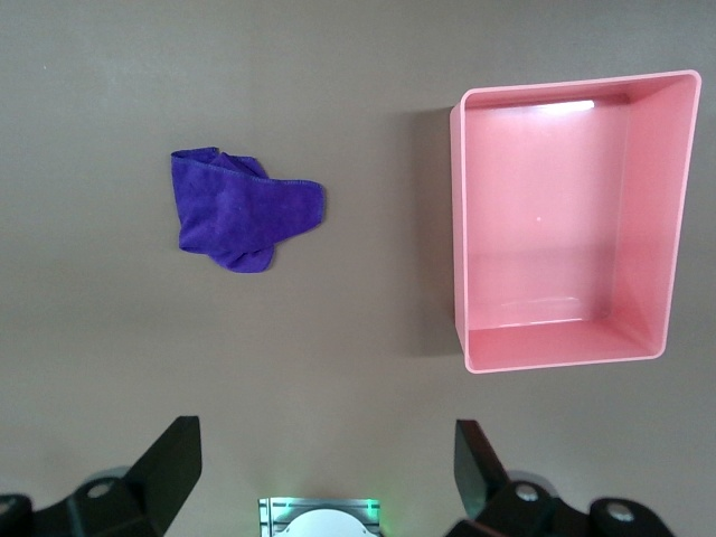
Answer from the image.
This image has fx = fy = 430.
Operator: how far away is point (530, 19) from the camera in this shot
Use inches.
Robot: The depth is 19.7 in.
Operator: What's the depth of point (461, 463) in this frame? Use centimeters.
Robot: It's 13.8 cm away.
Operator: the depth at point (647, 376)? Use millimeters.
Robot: I'd say 636 mm.
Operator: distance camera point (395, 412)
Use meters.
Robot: Close to 0.652 m.
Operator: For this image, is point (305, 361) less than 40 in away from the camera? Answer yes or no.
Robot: yes
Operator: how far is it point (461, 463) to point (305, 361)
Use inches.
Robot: Estimated: 19.9 in.
